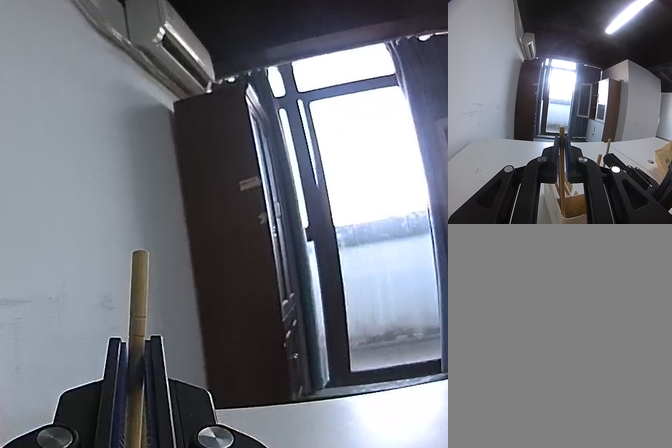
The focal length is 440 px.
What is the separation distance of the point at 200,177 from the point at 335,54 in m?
1.679

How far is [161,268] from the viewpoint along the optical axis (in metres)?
1.892

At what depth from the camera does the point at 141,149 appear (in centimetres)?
190.2

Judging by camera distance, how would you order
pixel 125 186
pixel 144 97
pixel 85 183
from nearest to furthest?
pixel 85 183, pixel 125 186, pixel 144 97

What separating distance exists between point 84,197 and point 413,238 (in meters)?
2.395

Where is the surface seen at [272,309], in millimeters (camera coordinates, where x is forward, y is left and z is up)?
(2135, -242, -413)

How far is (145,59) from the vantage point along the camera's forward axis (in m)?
2.055

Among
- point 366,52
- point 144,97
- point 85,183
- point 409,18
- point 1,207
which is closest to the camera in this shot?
point 1,207

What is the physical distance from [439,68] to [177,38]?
184.5cm

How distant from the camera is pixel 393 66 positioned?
293.2 cm

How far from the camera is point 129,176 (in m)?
1.749

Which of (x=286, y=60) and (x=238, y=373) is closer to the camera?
(x=238, y=373)

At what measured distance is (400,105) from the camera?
295.1cm

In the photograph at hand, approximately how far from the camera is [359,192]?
3079 millimetres

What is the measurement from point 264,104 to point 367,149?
816 mm

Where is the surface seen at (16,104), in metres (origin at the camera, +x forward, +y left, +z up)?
(1.120, 0.573, 0.348)

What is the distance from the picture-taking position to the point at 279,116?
317.5cm

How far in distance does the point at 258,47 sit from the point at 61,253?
7.342ft

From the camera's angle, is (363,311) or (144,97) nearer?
(144,97)

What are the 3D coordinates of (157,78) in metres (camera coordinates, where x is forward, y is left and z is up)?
(2.259, 0.332, 0.783)

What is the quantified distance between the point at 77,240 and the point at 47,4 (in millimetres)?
855

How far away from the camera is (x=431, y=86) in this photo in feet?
8.900

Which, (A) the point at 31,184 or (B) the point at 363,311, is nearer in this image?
(A) the point at 31,184
